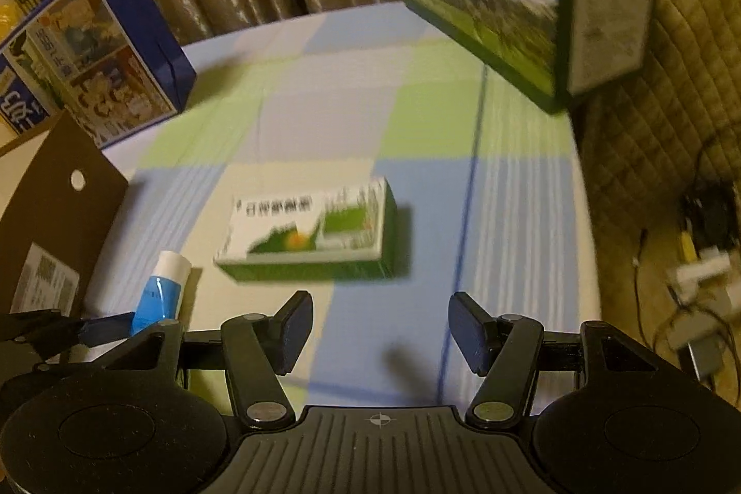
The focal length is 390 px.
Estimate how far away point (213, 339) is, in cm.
8.6
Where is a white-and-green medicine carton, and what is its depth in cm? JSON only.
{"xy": [338, 233], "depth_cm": 23.1}
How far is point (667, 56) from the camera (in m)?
0.339
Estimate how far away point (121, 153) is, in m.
0.424
